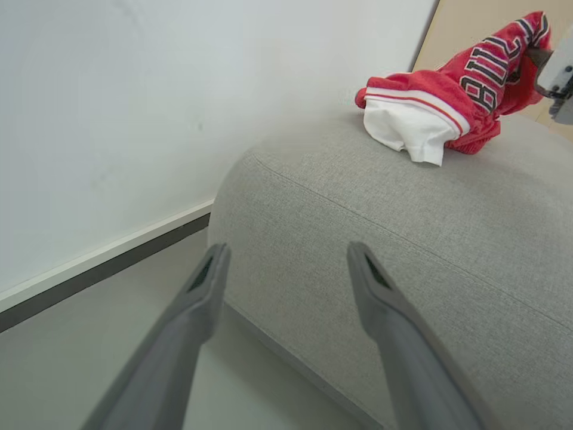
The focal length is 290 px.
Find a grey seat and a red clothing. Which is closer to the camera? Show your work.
Grey seat: at (436, 251), depth ≈ 27.0 cm
Red clothing: at (436, 101), depth ≈ 34.6 cm
Depths: 27.0 < 34.6
Closer: grey seat
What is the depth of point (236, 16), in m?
0.513
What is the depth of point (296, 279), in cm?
33.2
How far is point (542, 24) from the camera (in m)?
0.301
